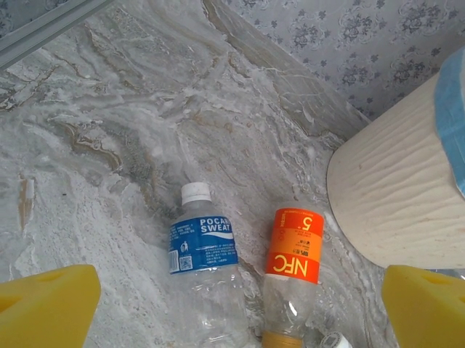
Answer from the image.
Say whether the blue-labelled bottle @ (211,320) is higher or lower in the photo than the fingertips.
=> lower
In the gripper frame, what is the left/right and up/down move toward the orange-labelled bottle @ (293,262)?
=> 57 mm to the right, 141 mm down
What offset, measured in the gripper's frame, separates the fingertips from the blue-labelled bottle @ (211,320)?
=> 29 mm to the left, 193 mm down, 131 mm forward
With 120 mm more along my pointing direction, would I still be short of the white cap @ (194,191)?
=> yes
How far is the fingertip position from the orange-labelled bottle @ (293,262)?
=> about 221 mm
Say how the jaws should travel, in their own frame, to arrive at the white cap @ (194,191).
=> 47 mm to the left, 72 mm down, 190 mm forward
